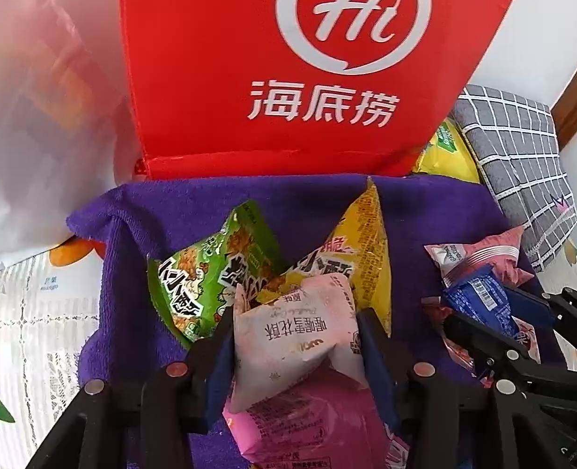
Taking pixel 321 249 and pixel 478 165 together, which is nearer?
pixel 321 249

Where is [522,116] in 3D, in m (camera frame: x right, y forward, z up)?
(0.341, 0.291, 0.177)

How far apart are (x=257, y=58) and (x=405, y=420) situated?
0.519ft

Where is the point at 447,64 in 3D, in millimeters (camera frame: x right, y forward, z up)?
(103, 144, 113)

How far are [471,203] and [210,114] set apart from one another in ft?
0.790

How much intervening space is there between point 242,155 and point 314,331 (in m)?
0.124

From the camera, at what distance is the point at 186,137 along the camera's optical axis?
0.158m

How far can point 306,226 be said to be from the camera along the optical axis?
0.687ft

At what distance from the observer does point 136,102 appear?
4.95 inches

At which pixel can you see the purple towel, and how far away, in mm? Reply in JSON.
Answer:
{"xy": [191, 206], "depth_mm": 180}

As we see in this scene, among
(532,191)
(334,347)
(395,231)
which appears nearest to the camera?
(334,347)

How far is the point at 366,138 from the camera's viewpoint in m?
0.191

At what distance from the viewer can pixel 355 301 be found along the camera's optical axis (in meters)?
0.134

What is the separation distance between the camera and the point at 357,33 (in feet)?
0.393

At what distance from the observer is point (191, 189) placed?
6.88 inches

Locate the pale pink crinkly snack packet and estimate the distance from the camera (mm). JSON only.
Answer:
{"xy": [294, 333], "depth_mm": 101}

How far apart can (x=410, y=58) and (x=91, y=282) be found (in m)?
0.246

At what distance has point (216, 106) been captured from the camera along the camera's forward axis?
14.4cm

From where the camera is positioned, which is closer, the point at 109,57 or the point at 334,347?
the point at 334,347
